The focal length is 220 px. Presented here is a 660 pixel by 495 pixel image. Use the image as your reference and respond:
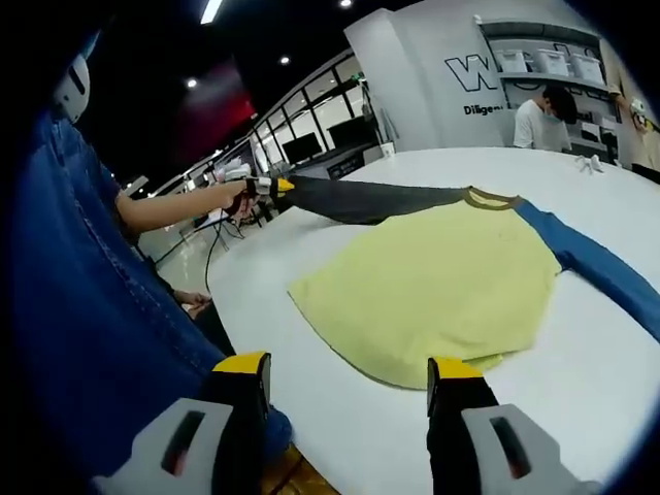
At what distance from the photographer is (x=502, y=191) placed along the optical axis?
0.406m

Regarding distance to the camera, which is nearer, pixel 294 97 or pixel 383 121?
pixel 383 121

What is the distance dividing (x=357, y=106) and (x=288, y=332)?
4037 mm

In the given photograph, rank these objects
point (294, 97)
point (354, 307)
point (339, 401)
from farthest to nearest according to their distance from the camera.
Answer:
point (294, 97)
point (354, 307)
point (339, 401)

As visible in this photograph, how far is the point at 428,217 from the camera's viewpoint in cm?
41.7

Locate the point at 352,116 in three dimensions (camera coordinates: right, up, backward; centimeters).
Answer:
(18.9, 258.1, -338.5)

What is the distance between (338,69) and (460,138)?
2548 mm

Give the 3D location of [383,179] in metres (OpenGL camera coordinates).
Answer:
(0.158, 0.293, -0.785)

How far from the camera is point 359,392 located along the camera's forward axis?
0.603ft

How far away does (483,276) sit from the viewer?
0.786 feet

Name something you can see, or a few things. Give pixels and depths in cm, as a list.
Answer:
- yellow shirt [442, 299]: 24.0 cm
- white table [340, 413]: 16.9 cm
- dark grey sleeve [360, 200]: 52.4 cm

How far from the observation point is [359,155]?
2.527 meters

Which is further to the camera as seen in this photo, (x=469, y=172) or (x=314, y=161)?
(x=314, y=161)

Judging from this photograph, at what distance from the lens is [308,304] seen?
32.6 centimetres

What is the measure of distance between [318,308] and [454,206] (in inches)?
13.66

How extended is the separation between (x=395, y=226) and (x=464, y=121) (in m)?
2.586

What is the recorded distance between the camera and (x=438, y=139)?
219.3 cm

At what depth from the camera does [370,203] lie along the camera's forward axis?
1.686ft
